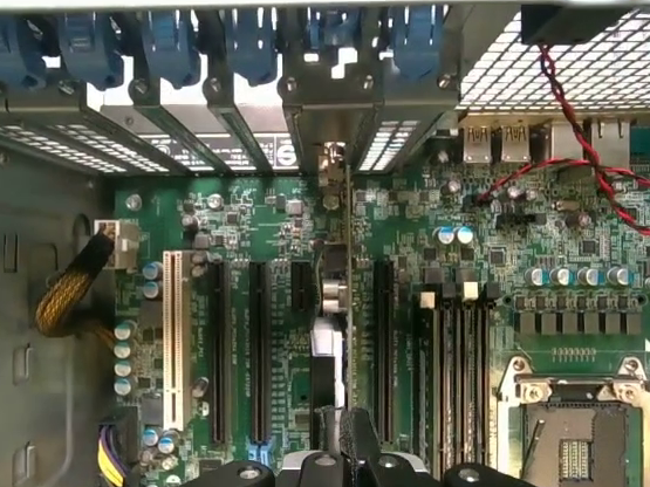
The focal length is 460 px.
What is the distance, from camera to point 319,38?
0.119 metres

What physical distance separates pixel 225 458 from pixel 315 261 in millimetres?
110

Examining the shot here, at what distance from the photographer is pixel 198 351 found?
231 millimetres

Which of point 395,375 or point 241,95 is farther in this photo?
point 395,375

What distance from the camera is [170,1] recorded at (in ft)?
0.272

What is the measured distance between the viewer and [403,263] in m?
0.233

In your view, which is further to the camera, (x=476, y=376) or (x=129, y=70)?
(x=476, y=376)

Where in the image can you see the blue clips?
(170, 47)

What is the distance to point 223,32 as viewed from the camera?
11.5cm

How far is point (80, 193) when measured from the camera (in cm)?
21.3

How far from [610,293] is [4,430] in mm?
272

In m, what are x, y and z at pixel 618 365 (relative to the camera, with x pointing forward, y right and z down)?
(0.232, 0.147, 0.061)

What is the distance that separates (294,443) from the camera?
0.230 meters

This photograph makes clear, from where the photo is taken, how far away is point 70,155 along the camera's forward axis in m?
0.177

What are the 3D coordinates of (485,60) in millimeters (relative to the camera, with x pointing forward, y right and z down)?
(146, 50, -58)

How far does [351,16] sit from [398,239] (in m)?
0.136

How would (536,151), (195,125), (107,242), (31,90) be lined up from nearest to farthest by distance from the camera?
(31,90)
(195,125)
(107,242)
(536,151)

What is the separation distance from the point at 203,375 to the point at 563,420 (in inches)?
7.15
